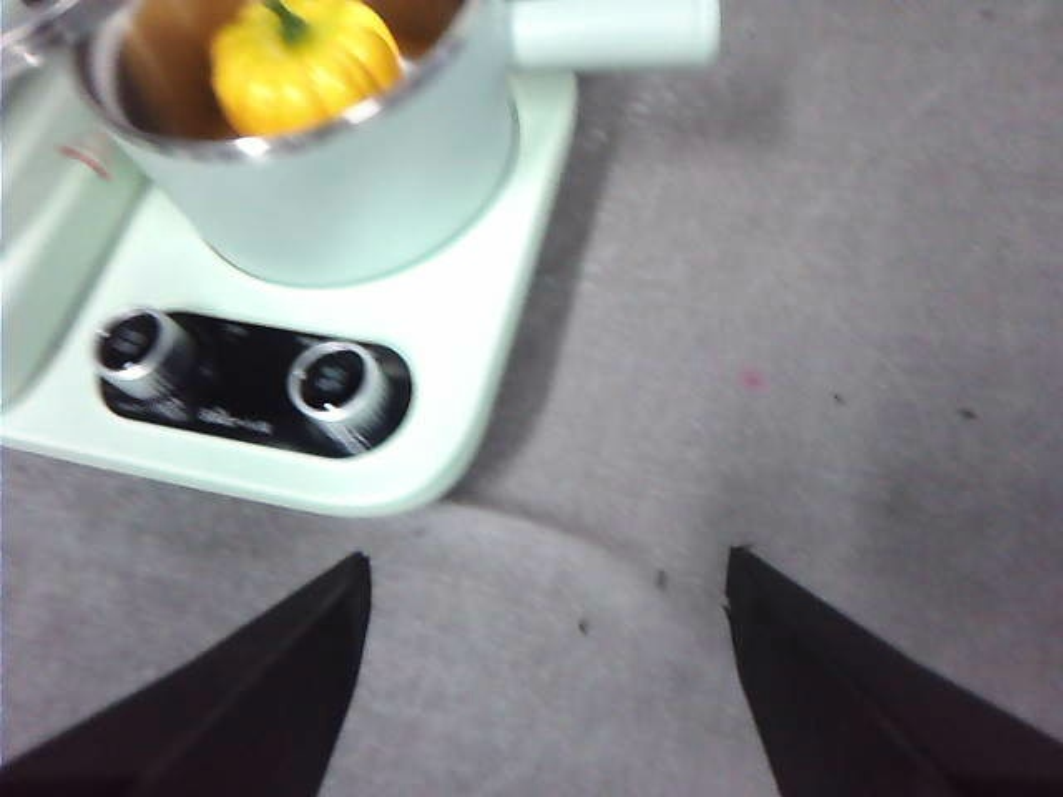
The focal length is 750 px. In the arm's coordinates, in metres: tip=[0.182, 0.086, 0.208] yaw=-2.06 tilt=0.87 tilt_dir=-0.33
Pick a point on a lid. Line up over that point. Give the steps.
Lid: pixel (39, 25)
Where the gripper would land: (633, 700)
Offset right in the image ≈ -0.217 m
Offset up in the image ≈ 0.240 m
Image right, in the arm's axes = (cos(yaw), sin(yaw)) = (cos(-2.06), sin(-2.06)) = (-0.470, -0.883)
Image up, in the arm's axes = (-sin(yaw), cos(yaw)) = (0.883, -0.470)
Move = offset right · image right + offset up · image up = -0.217 · (-0.470, -0.883) + 0.240 · (0.883, -0.470) = (0.314, 0.079) m
Goal = tip + move = (0.182, 0.086) + (0.314, 0.079) = (0.496, 0.165) m
Distance to move = √(0.314² + 0.079²) = 0.324 m
Lined up to begin with (within 0.02 m)? 0.324 ≥ 0.02, so no
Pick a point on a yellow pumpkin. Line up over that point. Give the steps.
Yellow pumpkin: pixel (293, 62)
Where the gripper would land: (633, 700)
Offset right in the image ≈ -0.118 m
Offset up in the image ≈ 0.230 m
Image right, in the arm's axes = (cos(yaw), sin(yaw)) = (cos(-2.06), sin(-2.06)) = (-0.470, -0.883)
Image up, in the arm's axes = (-sin(yaw), cos(yaw)) = (0.883, -0.470)
Move = offset right · image right + offset up · image up = -0.118 · (-0.470, -0.883) + 0.230 · (0.883, -0.470) = (0.259, -0.004) m
Goal = tip + move = (0.182, 0.086) + (0.259, -0.004) = (0.441, 0.082) m
Distance to move = √(0.259² + (-0.004)²) = 0.259 m
Lined up to begin with (within 0.02 m)? 0.259 ≥ 0.02, so no
